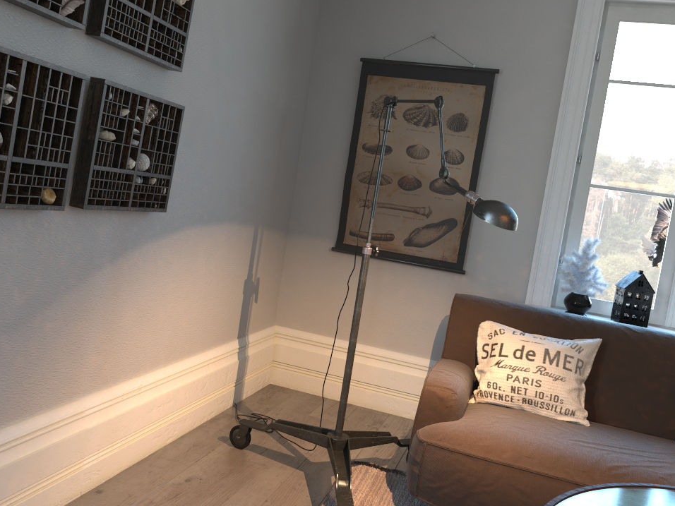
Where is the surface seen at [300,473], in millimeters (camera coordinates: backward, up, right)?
(-2704, -945, -159)

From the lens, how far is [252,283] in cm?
345

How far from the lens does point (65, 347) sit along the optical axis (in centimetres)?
211

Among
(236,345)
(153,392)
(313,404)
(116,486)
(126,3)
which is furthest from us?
(313,404)

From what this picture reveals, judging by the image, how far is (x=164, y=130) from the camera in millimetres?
2305

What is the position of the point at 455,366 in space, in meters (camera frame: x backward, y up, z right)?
(-2.75, -0.50, 0.52)

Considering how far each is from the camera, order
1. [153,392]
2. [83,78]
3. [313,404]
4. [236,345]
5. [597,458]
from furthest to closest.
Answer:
[313,404] > [236,345] > [153,392] > [597,458] > [83,78]

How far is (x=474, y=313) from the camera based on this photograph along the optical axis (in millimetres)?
2909

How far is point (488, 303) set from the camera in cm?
292

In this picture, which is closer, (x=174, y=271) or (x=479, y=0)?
(x=174, y=271)

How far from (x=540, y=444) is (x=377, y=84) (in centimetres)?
218

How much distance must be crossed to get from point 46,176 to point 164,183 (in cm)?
60

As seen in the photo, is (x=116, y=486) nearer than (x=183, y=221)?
Yes

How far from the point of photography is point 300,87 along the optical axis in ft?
11.9

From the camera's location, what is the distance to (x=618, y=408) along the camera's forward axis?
2.68m

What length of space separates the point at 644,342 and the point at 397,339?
1365mm

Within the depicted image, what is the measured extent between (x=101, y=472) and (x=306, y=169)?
2061 millimetres

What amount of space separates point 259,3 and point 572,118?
1719 millimetres

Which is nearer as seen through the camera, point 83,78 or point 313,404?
point 83,78

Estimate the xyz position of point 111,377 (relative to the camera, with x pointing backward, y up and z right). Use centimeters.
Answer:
(-238, -47, -85)

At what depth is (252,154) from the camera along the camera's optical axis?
125 inches

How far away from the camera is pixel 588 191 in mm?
3339

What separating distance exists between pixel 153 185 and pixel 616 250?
2393 mm
